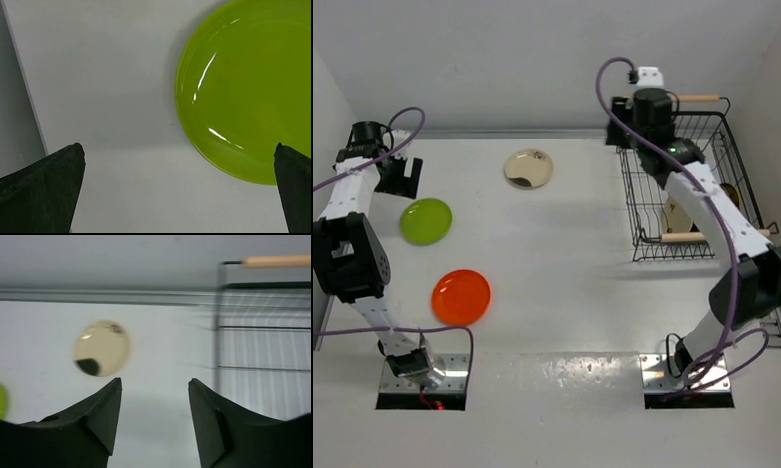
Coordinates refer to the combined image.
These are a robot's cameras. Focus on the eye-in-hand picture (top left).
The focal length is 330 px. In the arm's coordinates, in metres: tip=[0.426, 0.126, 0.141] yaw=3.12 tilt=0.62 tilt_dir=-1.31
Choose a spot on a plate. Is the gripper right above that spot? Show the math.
Plate: at (281, 81)
Where the gripper would land: (212, 93)
Gap right in the image ~ 0.052 m
Gap up in the image ~ 0.010 m
Image right, in the arm's axes = (cos(yaw), sin(yaw)) = (cos(3.12), sin(3.12)) = (-1.000, 0.022)
Image up, in the arm's axes = (-sin(yaw), cos(yaw)) = (-0.022, -1.000)
Move = gap right * image right + gap up * image up = 0.052 * (-1.000, 0.022) + 0.010 * (-0.022, -1.000) = (-0.052, -0.009) m
Target = tip + move = (0.426, 0.126) + (-0.052, -0.009) = (0.374, 0.117) m
Length of the move = sqrt((-0.052)**2 + (-0.009)**2) = 0.053 m
Lined up (within 0.02 m)? 0.053 >= 0.02, so no
